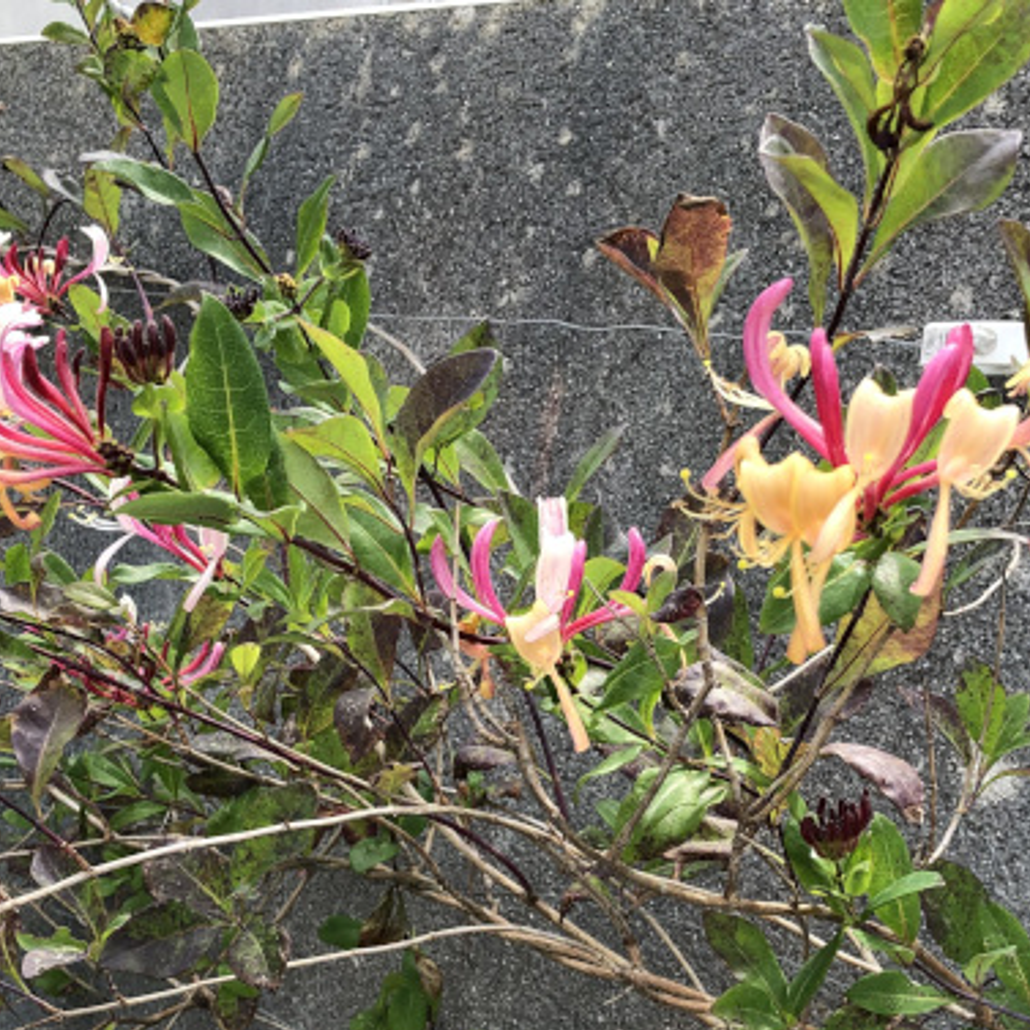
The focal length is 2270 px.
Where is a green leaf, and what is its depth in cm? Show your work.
Location: (804, 200)
Edges: (780, 116), (820, 318)
Apparent size = sqrt((820 - 780)^2 + (318 - 116)^2) = 206 px
Real size: about 5.4 cm
Depth = focal length * real size / apparent size = 2270 * 5.4 / 206 = 59.5 cm
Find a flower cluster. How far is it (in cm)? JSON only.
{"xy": [864, 457], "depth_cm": 50.0}
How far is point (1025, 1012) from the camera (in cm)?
74.6
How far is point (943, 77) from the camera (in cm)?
55.0
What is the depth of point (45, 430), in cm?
58.2
